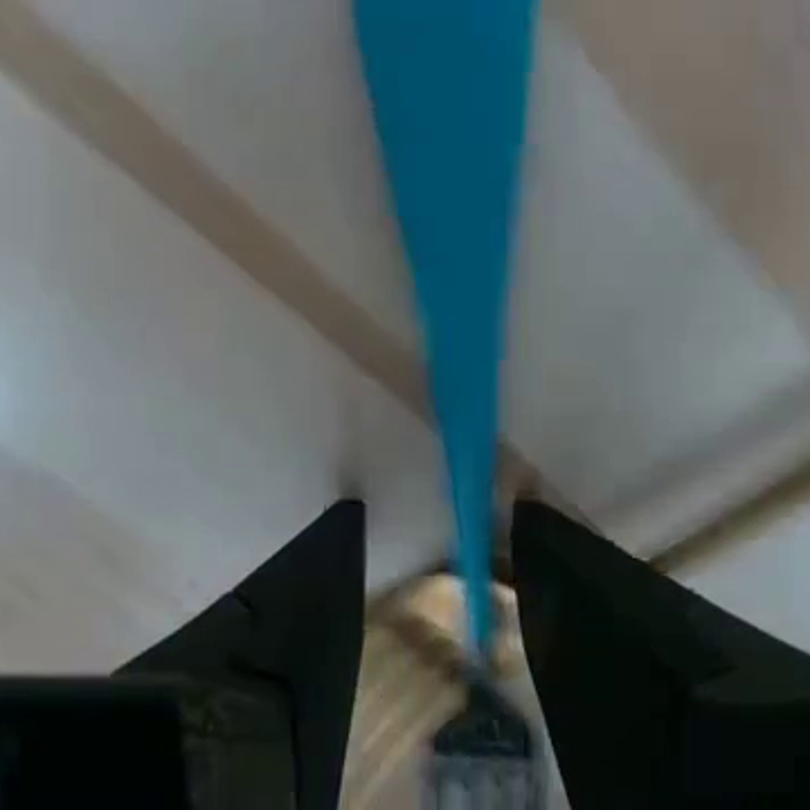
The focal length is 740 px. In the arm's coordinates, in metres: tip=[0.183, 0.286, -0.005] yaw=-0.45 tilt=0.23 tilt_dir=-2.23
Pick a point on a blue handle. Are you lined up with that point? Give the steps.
Blue handle: pixel (475, 590)
Spot straight below the gripper: (446, 533)
Offset right in the image ≈ 0.004 m
Offset up in the image ≈ -0.009 m
Image right, in the arm's axes = (cos(yaw), sin(yaw)) = (cos(-0.45), sin(-0.45)) = (0.900, -0.435)
Image up, in the arm's axes = (-sin(yaw), cos(yaw)) = (0.435, 0.900)
Move = offset right × image right + offset up × image up = 0.004 × (0.900, -0.435) + (-0.009) × (0.435, 0.900) = (0.000, -0.010) m
Goal = tip + move = (0.183, 0.286) + (0.000, -0.010) = (0.183, 0.276) m
Distance to move = √(0.000² + (-0.010)²) = 0.010 m
Lined up (within 0.02 m)? 0.010 < 0.02, so yes
